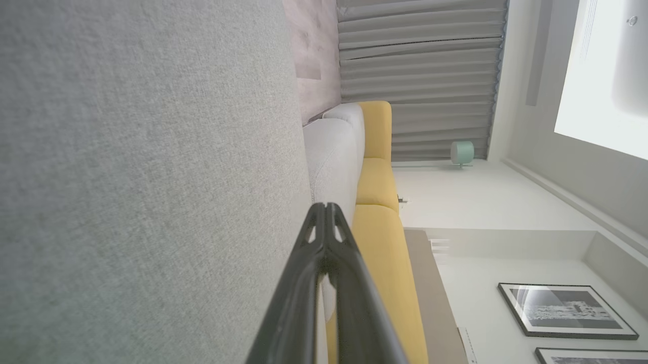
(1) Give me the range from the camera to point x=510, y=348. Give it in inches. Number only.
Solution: 52.6
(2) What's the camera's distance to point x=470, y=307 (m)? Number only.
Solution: 1.596
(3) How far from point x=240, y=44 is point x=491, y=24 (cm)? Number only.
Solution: 392.0
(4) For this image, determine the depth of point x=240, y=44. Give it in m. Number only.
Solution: 0.235
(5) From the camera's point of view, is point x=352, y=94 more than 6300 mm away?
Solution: no
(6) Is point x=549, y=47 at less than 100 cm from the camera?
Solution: no
